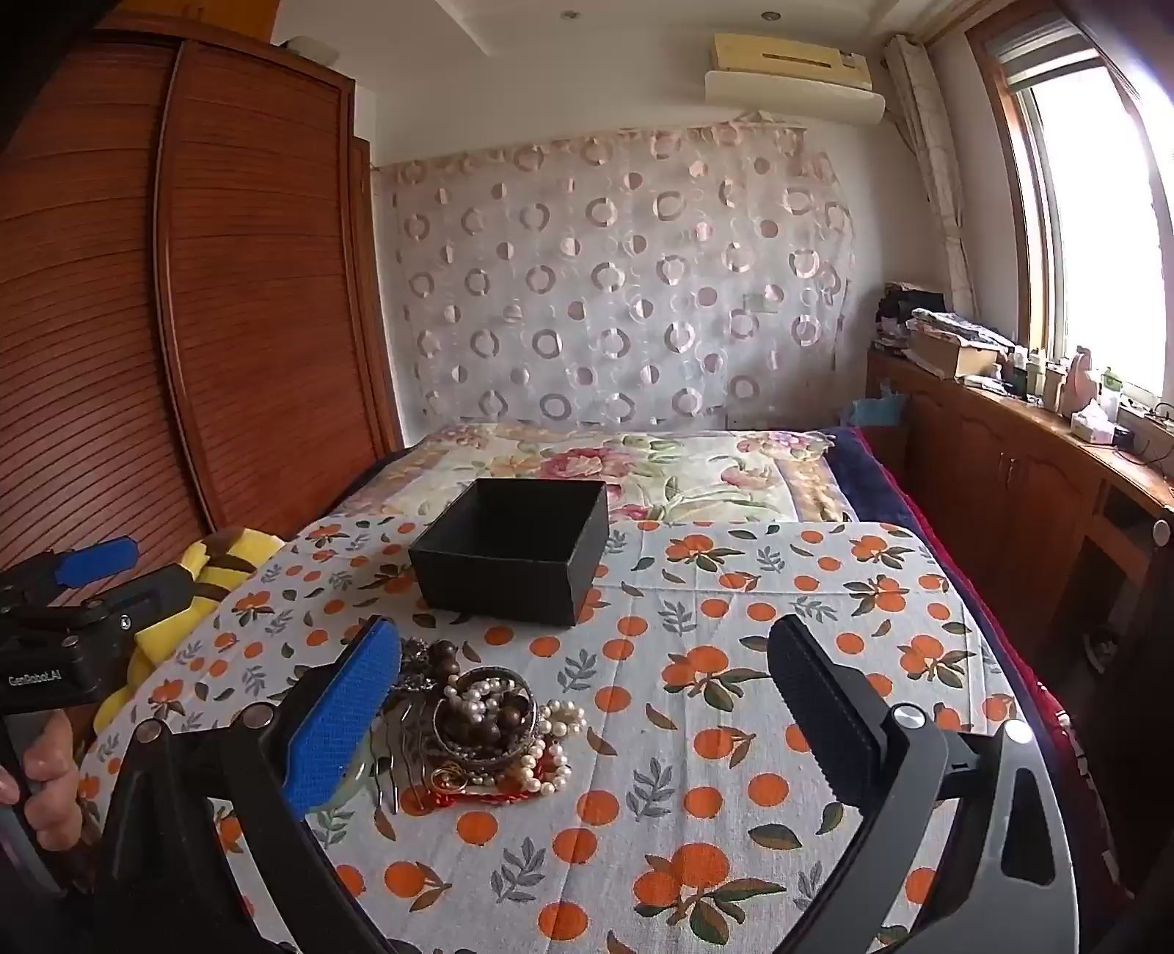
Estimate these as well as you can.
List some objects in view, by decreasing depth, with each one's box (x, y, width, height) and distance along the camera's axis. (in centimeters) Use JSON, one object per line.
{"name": "floral bedspread", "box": [343, 423, 510, 99], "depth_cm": 115.7}
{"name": "black box", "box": [409, 478, 200, 149], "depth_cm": 40.8}
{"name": "white pearl necklace", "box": [495, 699, 91, 96], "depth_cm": 20.9}
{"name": "floral bedspread", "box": [82, 512, 934, 442], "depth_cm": 17.5}

